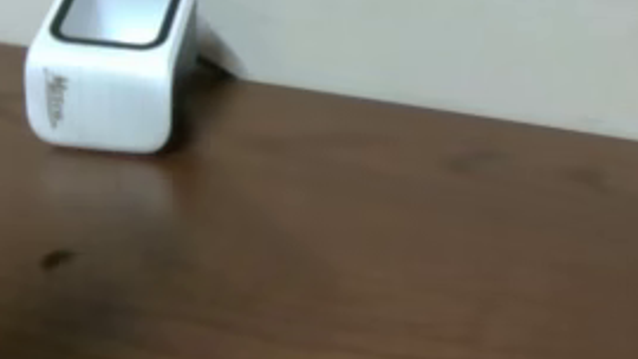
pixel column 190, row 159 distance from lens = 0.509 meters
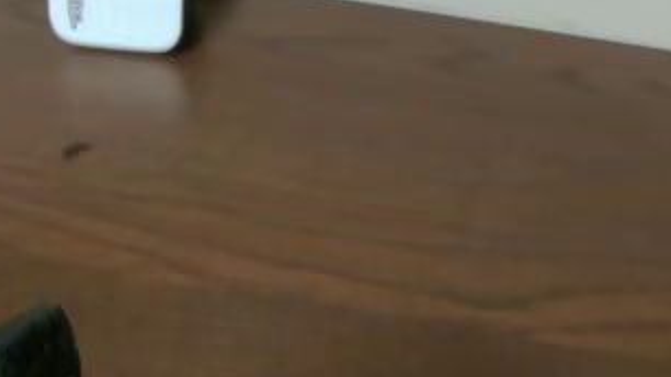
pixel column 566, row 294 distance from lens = 0.339 meters
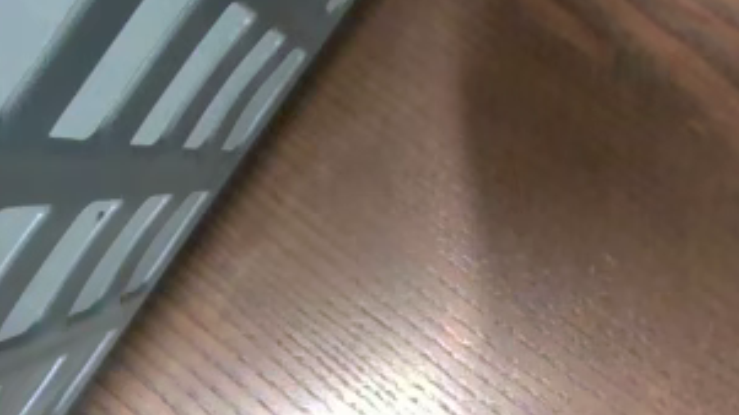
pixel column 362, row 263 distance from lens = 0.218 meters
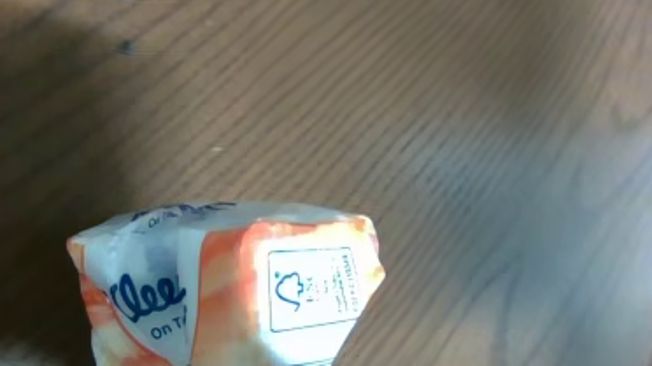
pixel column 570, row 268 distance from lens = 0.300 meters
